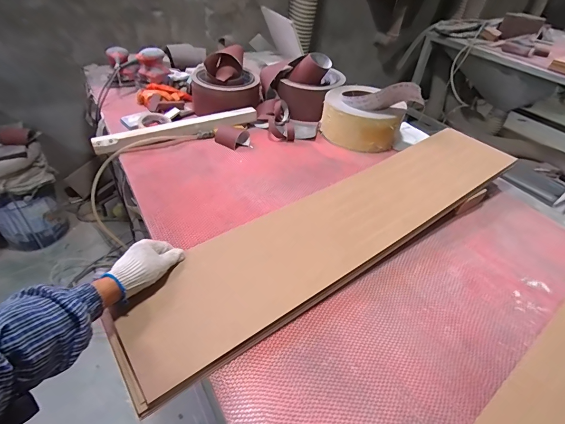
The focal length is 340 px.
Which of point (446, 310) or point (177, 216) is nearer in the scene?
point (446, 310)

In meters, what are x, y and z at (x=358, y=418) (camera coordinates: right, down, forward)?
(0.109, 0.296, 0.485)

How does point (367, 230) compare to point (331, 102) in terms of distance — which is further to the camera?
point (331, 102)

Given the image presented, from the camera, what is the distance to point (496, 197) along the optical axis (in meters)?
0.915

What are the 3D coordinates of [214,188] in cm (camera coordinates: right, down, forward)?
(-17.1, -5.9, 83.7)

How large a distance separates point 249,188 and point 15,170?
1112 mm

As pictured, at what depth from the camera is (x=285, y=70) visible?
116.9cm

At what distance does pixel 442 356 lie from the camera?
0.565 meters

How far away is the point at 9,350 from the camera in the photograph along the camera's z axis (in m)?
0.354

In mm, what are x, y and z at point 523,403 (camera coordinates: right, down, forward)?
(336, 267, 476)

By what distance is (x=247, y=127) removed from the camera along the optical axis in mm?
1097

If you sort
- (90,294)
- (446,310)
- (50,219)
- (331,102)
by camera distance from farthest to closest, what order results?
1. (50,219)
2. (331,102)
3. (446,310)
4. (90,294)

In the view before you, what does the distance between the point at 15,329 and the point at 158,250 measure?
0.236m

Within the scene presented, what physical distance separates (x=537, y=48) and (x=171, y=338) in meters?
2.573

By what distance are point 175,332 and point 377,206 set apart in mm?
490

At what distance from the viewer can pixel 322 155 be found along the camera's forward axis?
1007mm

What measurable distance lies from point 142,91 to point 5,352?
102.7cm

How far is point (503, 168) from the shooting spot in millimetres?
886

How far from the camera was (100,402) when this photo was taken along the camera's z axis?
109.0cm

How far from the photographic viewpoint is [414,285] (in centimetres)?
66.5

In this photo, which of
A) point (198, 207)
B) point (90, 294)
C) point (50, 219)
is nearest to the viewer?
point (90, 294)

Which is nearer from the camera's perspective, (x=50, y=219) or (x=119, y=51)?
(x=119, y=51)

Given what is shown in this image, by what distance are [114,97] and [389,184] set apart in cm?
105.0
